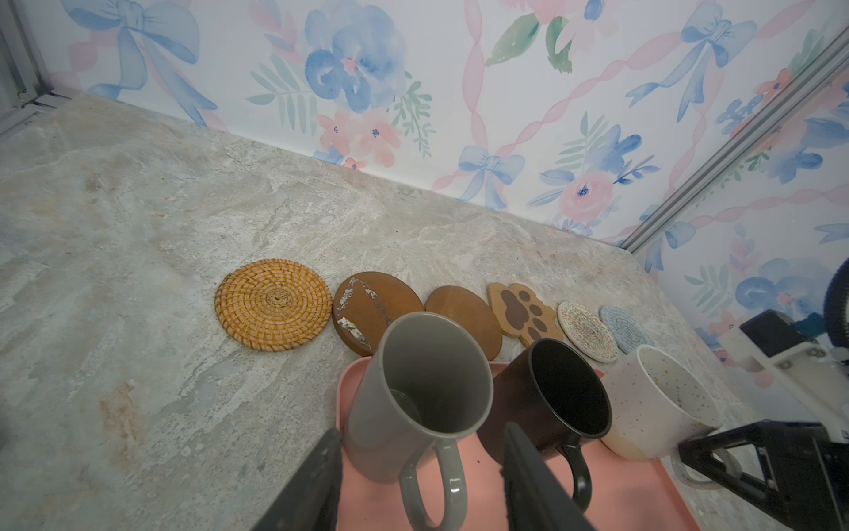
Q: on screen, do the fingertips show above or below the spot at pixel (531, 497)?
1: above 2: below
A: 1
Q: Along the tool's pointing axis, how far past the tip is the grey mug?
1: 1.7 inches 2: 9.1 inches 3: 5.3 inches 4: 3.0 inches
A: 3
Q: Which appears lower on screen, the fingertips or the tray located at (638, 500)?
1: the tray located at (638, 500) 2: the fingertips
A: 1
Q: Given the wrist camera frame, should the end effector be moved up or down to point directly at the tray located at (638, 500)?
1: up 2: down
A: 2
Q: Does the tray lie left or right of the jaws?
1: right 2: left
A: 1
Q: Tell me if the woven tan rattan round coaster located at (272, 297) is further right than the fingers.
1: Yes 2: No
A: 2
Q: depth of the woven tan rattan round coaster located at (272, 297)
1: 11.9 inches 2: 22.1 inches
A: 1
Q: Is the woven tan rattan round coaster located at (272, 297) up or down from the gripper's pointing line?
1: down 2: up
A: 1
